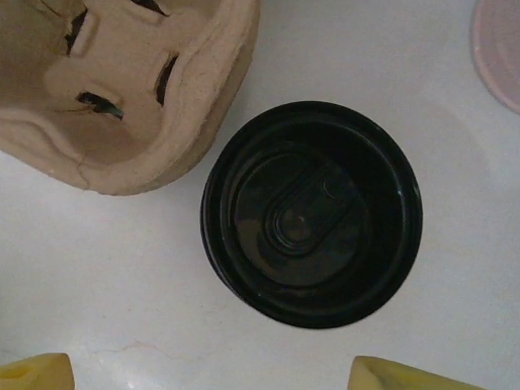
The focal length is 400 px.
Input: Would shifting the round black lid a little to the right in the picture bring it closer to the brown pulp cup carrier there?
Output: no
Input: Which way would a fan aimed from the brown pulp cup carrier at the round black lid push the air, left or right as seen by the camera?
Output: right
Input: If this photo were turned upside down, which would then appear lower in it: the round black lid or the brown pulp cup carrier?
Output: the brown pulp cup carrier
